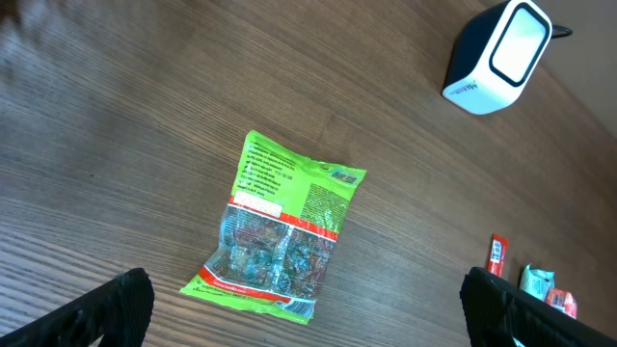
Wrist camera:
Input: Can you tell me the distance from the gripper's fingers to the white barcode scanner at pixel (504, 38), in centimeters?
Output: 41.3 cm from the fingertips.
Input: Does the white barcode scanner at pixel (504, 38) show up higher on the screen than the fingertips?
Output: Yes.
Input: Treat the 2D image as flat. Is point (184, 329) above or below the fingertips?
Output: Point (184, 329) appears below the fingertips in the 2D image.
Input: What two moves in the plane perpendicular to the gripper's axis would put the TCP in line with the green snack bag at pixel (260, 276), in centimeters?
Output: It's 4.4 cm left and 14.0 cm down.
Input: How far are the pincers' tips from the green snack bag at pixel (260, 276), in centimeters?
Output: That's about 20.9 cm.
